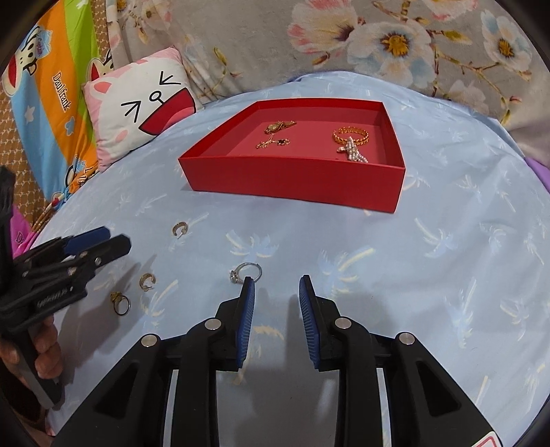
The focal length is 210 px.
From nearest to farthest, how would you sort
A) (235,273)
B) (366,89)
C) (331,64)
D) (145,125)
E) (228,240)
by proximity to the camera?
1. (235,273)
2. (228,240)
3. (366,89)
4. (331,64)
5. (145,125)

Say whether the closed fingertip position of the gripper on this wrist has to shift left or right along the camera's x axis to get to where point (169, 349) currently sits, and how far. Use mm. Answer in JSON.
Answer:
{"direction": "left", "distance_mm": 44}

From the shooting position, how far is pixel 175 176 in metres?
0.304

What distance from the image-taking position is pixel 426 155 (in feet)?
0.801

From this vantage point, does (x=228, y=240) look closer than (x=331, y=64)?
Yes

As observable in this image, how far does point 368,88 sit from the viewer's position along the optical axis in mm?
363

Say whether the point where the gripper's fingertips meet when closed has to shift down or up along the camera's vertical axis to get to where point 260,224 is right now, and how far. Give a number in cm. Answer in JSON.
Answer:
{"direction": "up", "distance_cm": 4.3}

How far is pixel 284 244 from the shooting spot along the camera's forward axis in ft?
0.580

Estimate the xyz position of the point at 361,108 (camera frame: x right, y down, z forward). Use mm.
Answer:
(151, -218, 310)

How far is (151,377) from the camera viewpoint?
0.048 meters

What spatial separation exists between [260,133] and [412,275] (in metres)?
0.331

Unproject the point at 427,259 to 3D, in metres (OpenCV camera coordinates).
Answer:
(0.124, 0.023, 0.142)

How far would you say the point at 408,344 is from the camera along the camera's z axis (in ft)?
0.200

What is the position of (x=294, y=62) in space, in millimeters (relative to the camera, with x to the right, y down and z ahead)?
(49, -448, 431)

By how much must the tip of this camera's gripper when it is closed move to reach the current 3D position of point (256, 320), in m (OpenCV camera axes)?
(-0.015, 0.024, 0.007)

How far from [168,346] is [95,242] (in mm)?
173

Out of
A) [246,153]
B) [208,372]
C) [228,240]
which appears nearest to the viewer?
[208,372]

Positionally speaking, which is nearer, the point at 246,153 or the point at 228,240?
the point at 228,240

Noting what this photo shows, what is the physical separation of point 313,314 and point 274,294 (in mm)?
64

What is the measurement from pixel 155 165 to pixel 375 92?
48.5 centimetres

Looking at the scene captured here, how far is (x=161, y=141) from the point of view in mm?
468

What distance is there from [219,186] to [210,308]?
14.2cm

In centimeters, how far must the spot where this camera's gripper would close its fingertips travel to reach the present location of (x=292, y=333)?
3.1

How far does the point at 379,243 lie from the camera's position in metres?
0.162

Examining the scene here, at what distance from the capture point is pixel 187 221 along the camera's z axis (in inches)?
8.65

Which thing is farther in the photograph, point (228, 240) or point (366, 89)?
point (366, 89)

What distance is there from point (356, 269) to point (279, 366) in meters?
0.088
